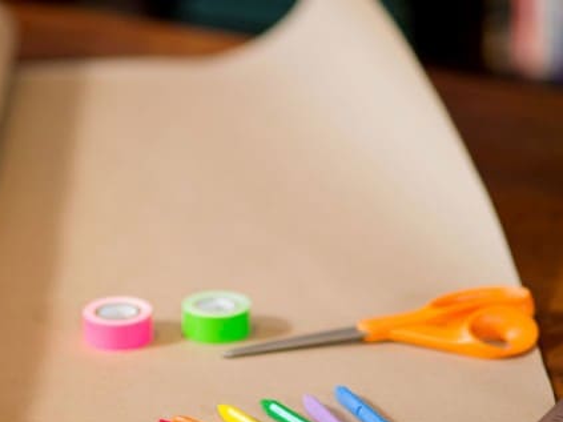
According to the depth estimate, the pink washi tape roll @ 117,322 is 1.21 m from the camera.
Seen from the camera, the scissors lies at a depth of 1.23 m.
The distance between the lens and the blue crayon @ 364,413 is 1.12 m.
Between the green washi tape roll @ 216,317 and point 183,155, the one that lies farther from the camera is point 183,155.
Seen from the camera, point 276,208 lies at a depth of 1.49 m.
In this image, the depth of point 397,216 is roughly 1.46 m.
